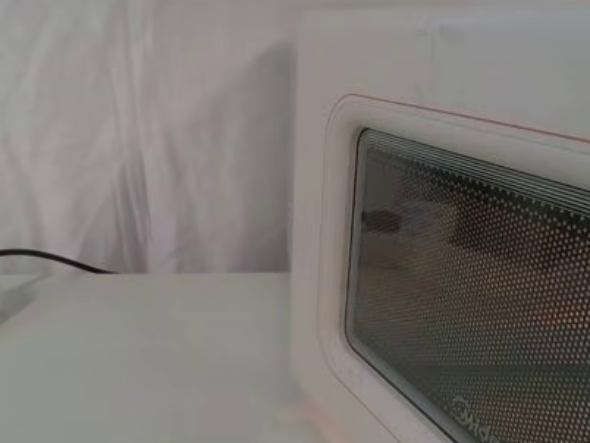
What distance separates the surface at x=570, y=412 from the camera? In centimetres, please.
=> Somewhere near 19 centimetres.
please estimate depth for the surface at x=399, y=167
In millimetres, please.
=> It's roughly 271 millimetres from the lens.
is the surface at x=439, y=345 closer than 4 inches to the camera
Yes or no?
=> No
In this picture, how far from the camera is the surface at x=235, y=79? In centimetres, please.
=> The depth is 64 centimetres.
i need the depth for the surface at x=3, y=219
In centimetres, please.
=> I'd estimate 65 centimetres.
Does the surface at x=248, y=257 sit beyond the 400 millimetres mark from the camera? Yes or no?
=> Yes
